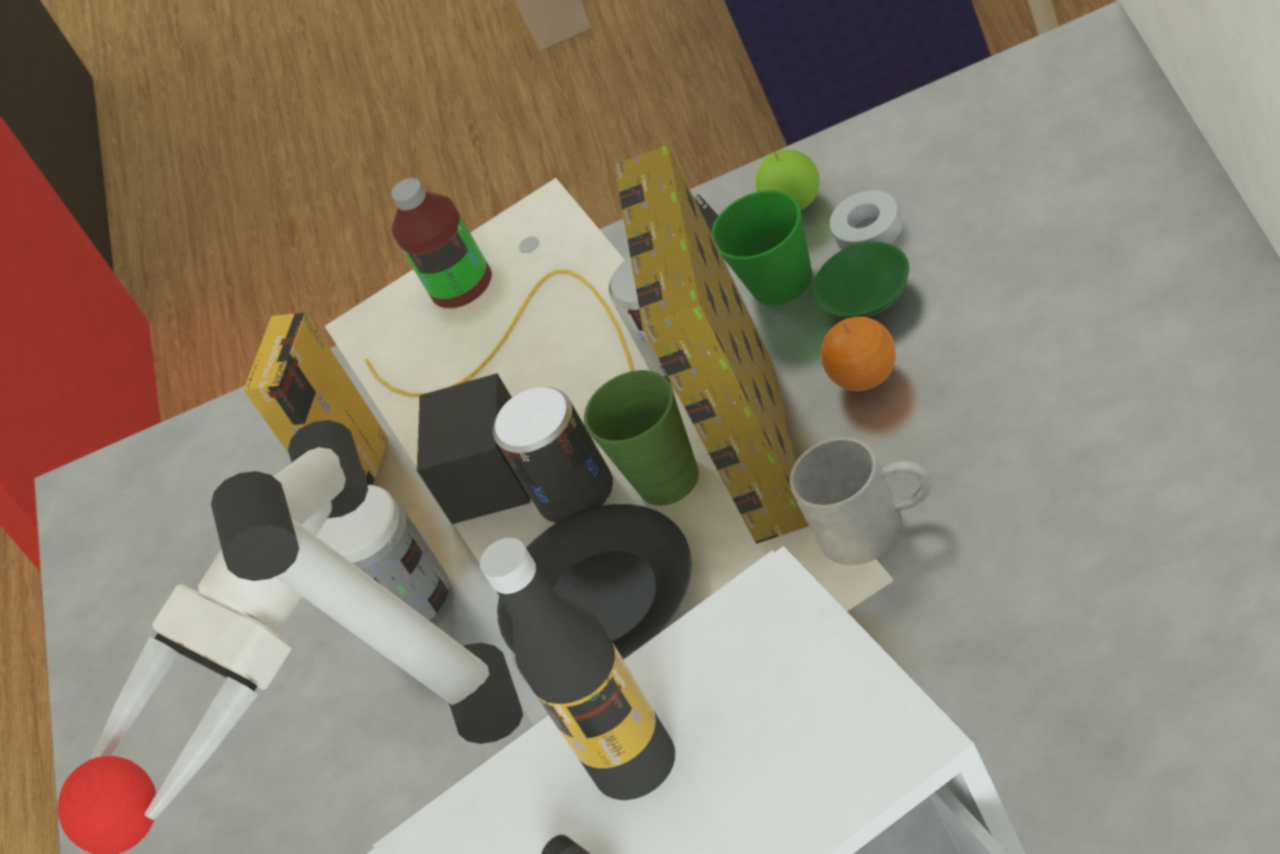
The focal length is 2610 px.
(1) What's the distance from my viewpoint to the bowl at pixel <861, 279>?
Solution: Approximately 2.38 metres.
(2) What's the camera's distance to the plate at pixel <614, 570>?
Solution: Approximately 2.26 metres.
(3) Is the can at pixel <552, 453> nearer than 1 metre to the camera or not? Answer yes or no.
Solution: No.
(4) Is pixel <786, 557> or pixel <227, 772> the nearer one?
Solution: Pixel <786, 557>.
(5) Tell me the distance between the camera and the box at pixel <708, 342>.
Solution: Approximately 2.05 metres.
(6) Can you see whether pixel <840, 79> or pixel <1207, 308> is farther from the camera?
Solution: Pixel <840, 79>.
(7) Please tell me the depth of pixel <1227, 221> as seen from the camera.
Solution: Approximately 2.27 metres.
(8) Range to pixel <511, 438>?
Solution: Approximately 2.25 metres.
